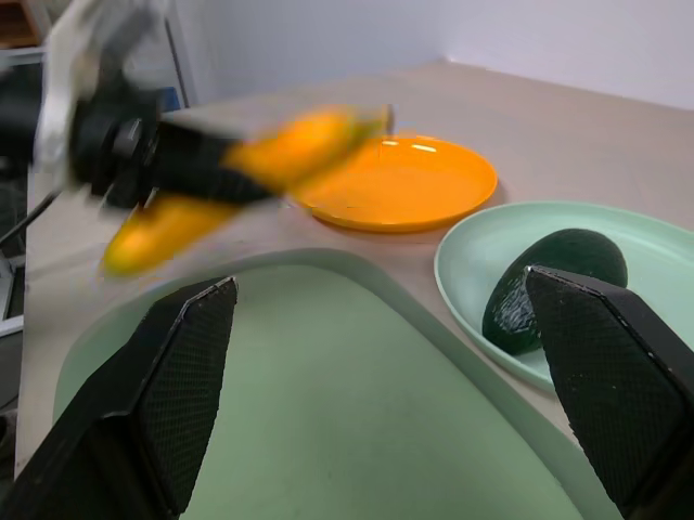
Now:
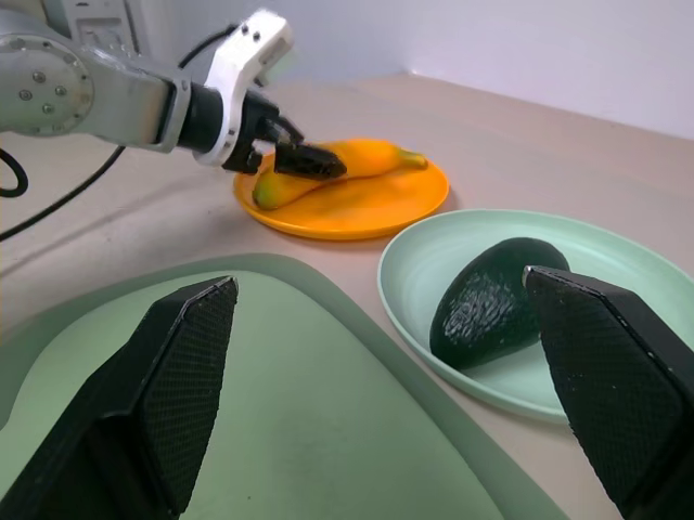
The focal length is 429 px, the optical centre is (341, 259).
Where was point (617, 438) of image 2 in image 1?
on the gripper
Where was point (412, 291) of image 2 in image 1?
[465, 282]
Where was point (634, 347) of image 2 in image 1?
on the gripper
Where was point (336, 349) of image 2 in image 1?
[394, 335]
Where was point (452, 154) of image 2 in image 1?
[500, 146]
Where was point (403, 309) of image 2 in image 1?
[457, 298]
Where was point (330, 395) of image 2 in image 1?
[390, 378]
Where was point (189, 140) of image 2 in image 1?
moved
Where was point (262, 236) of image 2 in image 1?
[317, 230]
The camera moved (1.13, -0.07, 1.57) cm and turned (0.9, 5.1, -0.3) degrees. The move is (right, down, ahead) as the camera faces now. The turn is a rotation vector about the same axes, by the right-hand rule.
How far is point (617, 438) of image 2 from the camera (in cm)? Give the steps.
Same point in image 1: it moves with the camera, so can't triangulate
Depth by eye ~ 6.9 cm
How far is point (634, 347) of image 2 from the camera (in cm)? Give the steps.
Same point in image 1: it moves with the camera, so can't triangulate
Depth by eye ~ 6.5 cm
